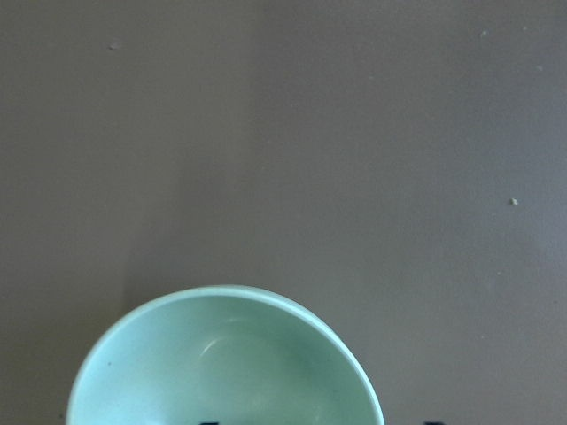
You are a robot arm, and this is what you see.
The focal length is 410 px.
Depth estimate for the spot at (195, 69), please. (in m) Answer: 0.213 meters, roughly.
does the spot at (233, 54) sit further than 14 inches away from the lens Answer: no
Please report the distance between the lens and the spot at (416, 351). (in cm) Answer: Looks like 21.7 centimeters.
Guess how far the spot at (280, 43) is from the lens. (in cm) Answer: Close to 20.8 centimeters.
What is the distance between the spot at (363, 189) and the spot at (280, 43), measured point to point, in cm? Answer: That's roughly 8.6 centimeters.
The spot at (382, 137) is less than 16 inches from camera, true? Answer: yes
